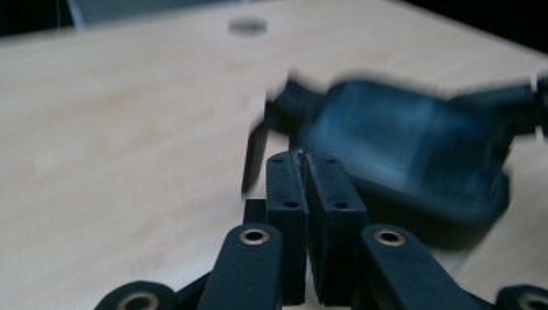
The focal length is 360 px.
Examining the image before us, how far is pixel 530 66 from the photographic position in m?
0.39

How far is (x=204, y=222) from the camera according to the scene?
0.21m

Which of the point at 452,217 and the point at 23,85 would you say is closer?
the point at 452,217

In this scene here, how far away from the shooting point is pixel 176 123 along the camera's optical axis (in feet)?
0.93

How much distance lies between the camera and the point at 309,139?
5.19 inches

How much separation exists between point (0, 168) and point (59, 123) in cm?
5.7

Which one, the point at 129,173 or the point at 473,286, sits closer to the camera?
the point at 473,286

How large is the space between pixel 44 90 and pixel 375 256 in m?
0.34

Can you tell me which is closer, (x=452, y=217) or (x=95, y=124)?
(x=452, y=217)

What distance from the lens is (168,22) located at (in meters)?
0.45

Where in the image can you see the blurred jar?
(400, 150)

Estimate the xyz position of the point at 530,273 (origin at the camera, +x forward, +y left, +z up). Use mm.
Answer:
(190, -138, -63)

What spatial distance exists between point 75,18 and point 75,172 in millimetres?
1435

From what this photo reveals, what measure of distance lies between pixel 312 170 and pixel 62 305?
0.487ft

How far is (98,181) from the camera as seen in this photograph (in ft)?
0.75

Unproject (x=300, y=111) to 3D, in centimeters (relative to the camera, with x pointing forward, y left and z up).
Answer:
(15.0, -1.1, 1.8)

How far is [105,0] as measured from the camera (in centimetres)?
141.6

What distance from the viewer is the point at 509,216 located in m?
0.22
